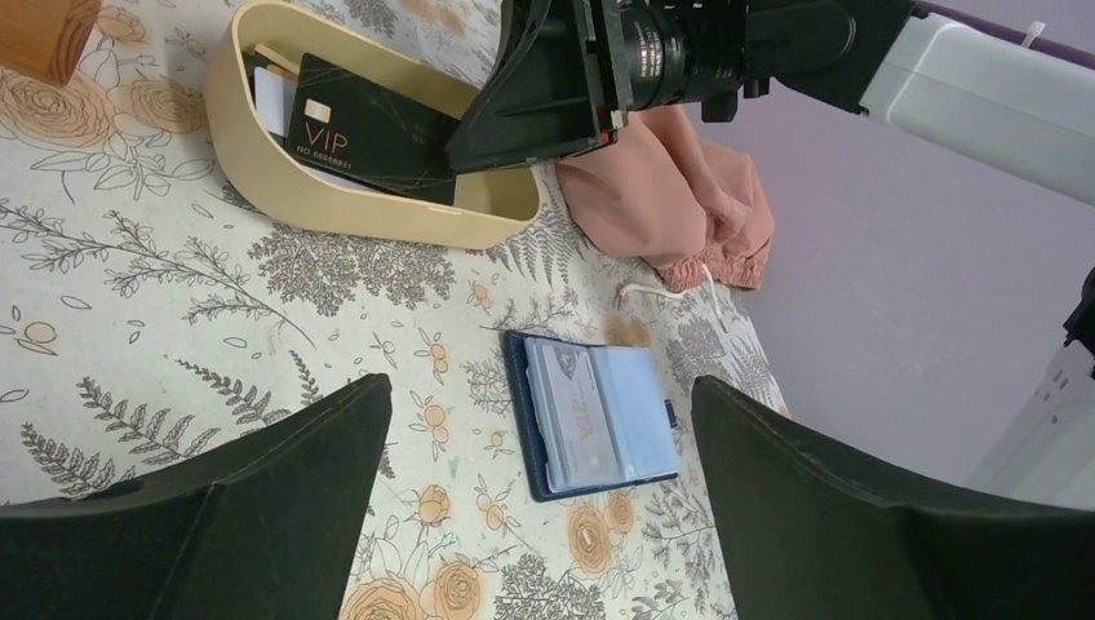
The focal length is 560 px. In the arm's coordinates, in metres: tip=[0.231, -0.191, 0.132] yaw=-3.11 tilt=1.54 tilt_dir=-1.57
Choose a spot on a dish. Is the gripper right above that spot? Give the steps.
Dish: at (323, 207)
Spot straight below the gripper: (311, 496)
Gap right in the image ≈ -0.042 m, after correcting for the viewing angle (in raw pixels, the point is right of the landing spot)
Gap up in the image ≈ 0.112 m
Image right, in the arm's axes = (cos(yaw), sin(yaw)) = (cos(-3.11), sin(-3.11)) = (-1.000, -0.032)
Image up, in the arm's axes = (-sin(yaw), cos(yaw)) = (0.032, -1.000)
Move = gap right × image right + gap up × image up = -0.042 × (-1.000, -0.032) + 0.112 × (0.032, -1.000) = (0.046, -0.111) m
New position = tip + move = (0.231, -0.191) + (0.046, -0.111) = (0.277, -0.302) m
Length of the move = √(0.046² + (-0.111)²) = 0.120 m
Lined up (within 0.02 m)? 0.120 ≥ 0.02, so no
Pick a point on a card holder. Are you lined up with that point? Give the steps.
Card holder: at (593, 413)
Spot straight below the gripper: (311, 496)
Gap right in the image ≈ 0.166 m
Gap up in the image ≈ 0.096 m
Image right, in the arm's axes = (cos(yaw), sin(yaw)) = (cos(-3.11), sin(-3.11)) = (-1.000, -0.032)
Image up, in the arm's axes = (-sin(yaw), cos(yaw)) = (0.032, -1.000)
Move = gap right × image right + gap up × image up = 0.166 × (-1.000, -0.032) + 0.096 × (0.032, -1.000) = (-0.163, -0.101) m
New position = tip + move = (0.231, -0.191) + (-0.163, -0.101) = (0.068, -0.292) m
Length of the move = √((-0.163)² + (-0.101)²) = 0.192 m
Lined up (within 0.02 m)? 0.192 ≥ 0.02, so no
